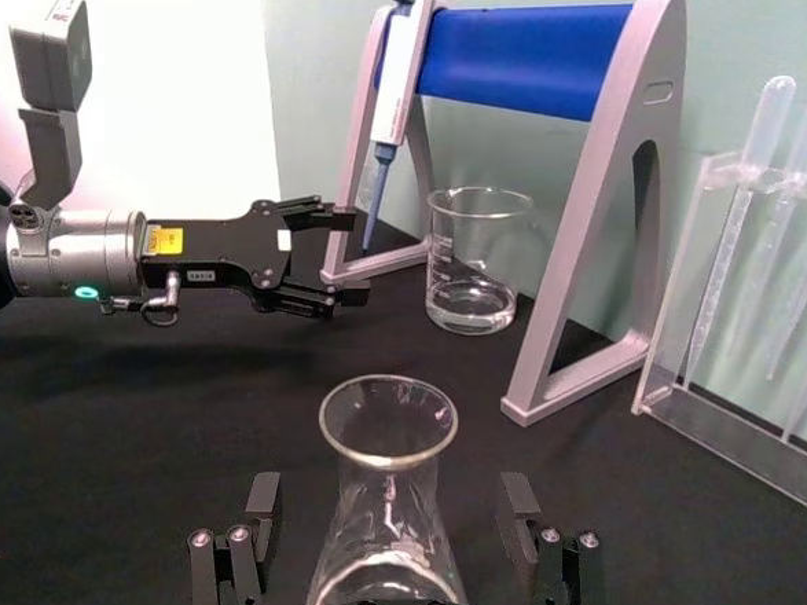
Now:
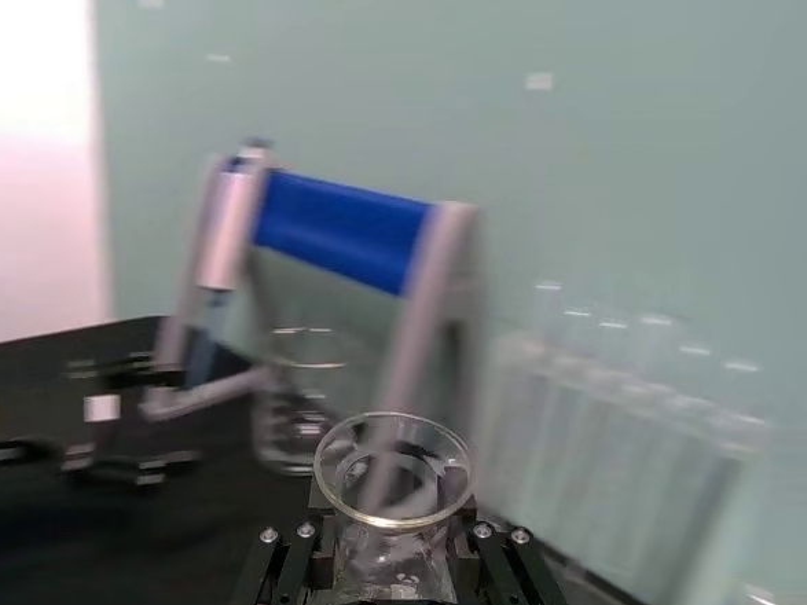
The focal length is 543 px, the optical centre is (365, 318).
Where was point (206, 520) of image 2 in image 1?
[379, 364]
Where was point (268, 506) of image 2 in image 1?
[437, 356]
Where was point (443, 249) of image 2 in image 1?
[640, 50]
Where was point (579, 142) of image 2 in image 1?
out of view
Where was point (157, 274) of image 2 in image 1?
[321, 162]
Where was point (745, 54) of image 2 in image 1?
out of view
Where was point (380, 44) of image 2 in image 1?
out of view
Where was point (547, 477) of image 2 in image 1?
[753, 332]
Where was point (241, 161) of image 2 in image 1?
[409, 1]
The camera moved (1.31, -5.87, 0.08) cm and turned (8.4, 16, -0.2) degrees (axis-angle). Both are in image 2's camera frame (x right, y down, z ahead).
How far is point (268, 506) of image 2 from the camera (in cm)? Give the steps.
In image 1: (437, 356)
Lens distortion: small
With the camera's turn undone = (437, 356) rotated by (-8.4, -16, 0.2) degrees = (284, 438)
Parallax in y = 438 - 506 = -68 px
Pixels from centre = 438 - 318 = 120 px
Depth = (focal length * move down - pixels from centre * move ahead) / parallax = (543 * (-5.87) - 120 * 0.08) / (-68) = (-3187.41 - 9.6) / (-68) = -3197.01 / (-68) = 47.0 cm
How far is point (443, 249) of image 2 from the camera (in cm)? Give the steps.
In image 1: (640, 50)
Lens distortion: small
With the camera's turn undone = (640, 50) rotated by (-8.4, -16, 0.2) degrees = (460, 162)
Parallax in y = 162 - 249 = -87 px
Pixels from centre = 162 - 318 = -156 px
Depth = (focal length * move down - pixels from centre * move ahead) / parallax = (543 * (-5.87) - (-156) * 0.08) / (-87) = (-3187.41 - (-12.48)) / (-87) = -3174.93 / (-87) = 36.5 cm
